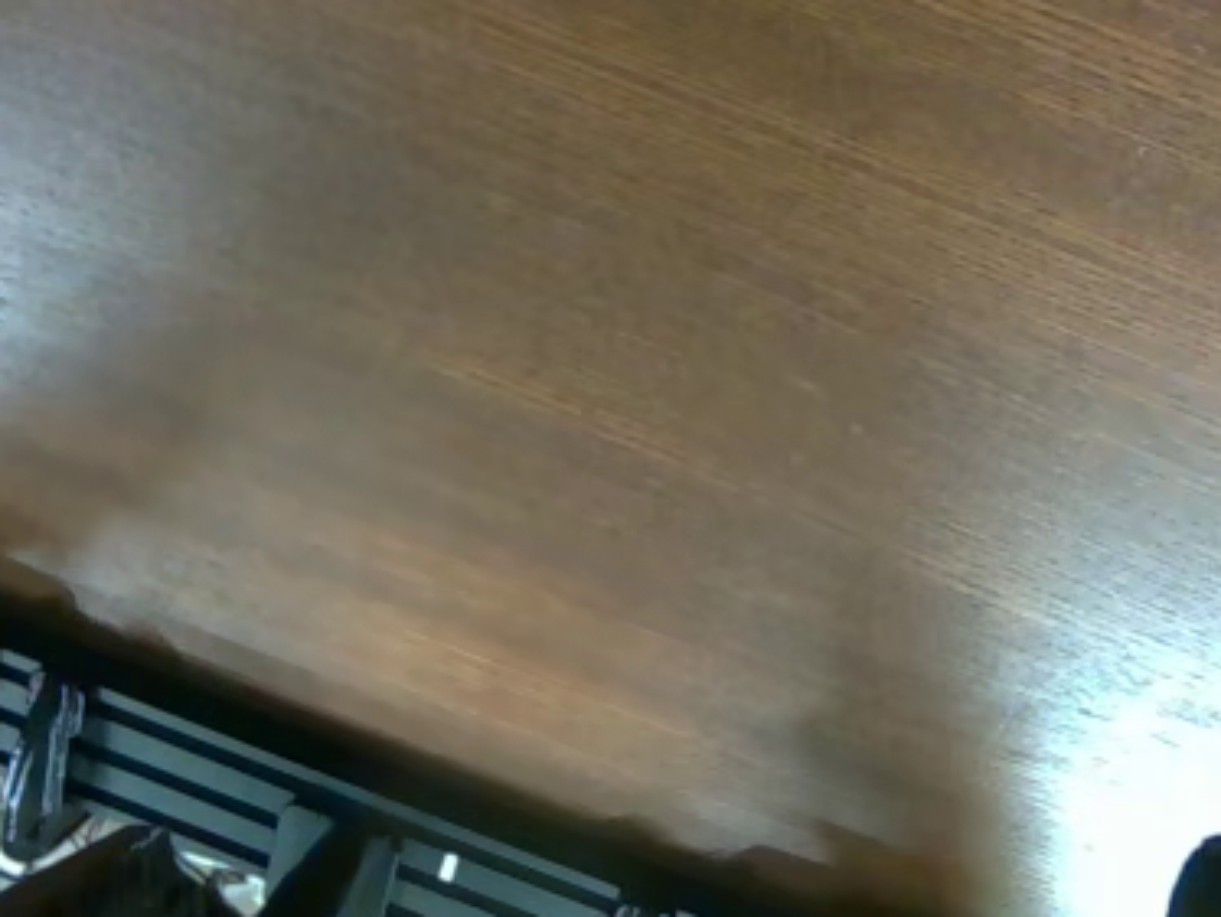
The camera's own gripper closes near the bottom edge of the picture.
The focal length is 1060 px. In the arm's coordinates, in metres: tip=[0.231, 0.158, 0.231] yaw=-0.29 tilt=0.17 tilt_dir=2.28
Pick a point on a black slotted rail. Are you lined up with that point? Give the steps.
Black slotted rail: pixel (458, 863)
Going straight down, the gripper lands at: (797, 356)
Error right in the image ≈ -0.114 m
Error up in the image ≈ -0.187 m
Image right, in the arm's axes = (cos(yaw), sin(yaw)) = (cos(-0.29), sin(-0.29)) = (0.958, -0.286)
Image up, in the arm's axes = (-sin(yaw), cos(yaw)) = (0.286, 0.958)
Move = error right · image right + error up · image up = -0.114 · (0.958, -0.286) + (-0.187) · (0.286, 0.958) = (-0.163, -0.147) m
New position = tip + move = (0.231, 0.158) + (-0.163, -0.147) = (0.068, 0.011) m
Distance to move = √((-0.163)² + (-0.147)²) = 0.219 m
Lined up (within 0.02 m)? 0.219 ≥ 0.02, so no
